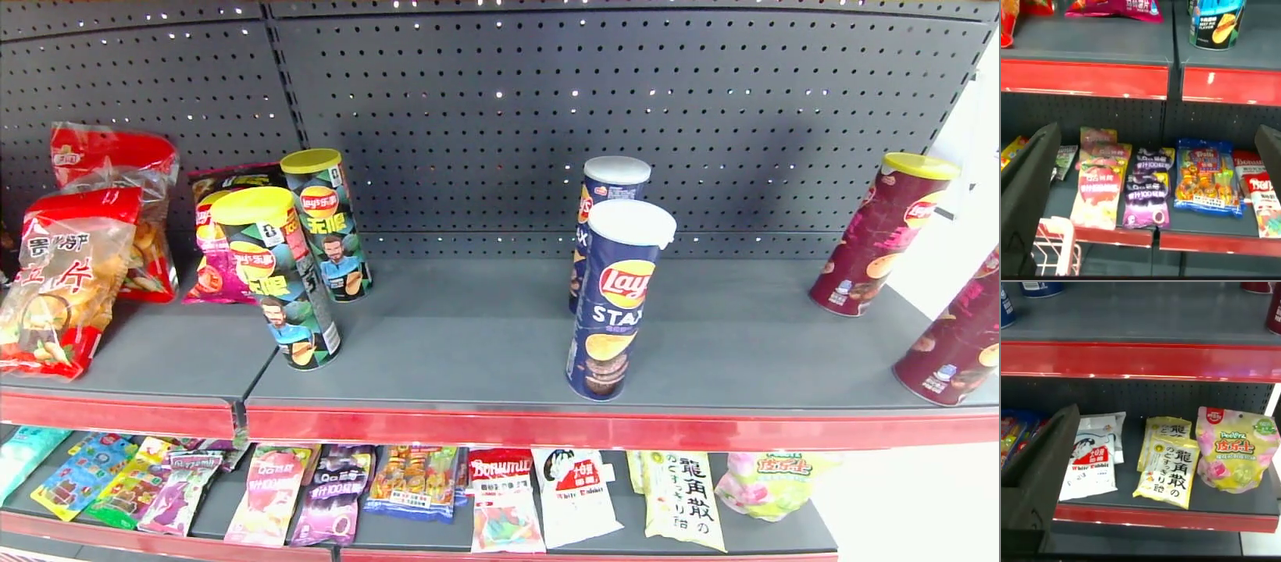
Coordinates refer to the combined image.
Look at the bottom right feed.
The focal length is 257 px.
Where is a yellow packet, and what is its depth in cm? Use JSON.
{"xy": [1169, 461], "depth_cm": 66.4}
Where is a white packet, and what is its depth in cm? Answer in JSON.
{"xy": [1091, 465], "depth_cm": 64.2}
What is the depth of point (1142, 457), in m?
0.681
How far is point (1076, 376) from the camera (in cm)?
29.8
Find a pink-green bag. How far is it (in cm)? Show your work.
Location: (1235, 450)
Opposite edges: (1199, 447), (1272, 457)
Span in the image = √((1272 - 1199)² + (457 - 447)²) = 74 px
Actual span ≈ 15.8 cm
Distance = focal length × actual span / span in the image = 257 × 15.8 / 74 = 54.9 cm
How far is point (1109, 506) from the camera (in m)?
0.601
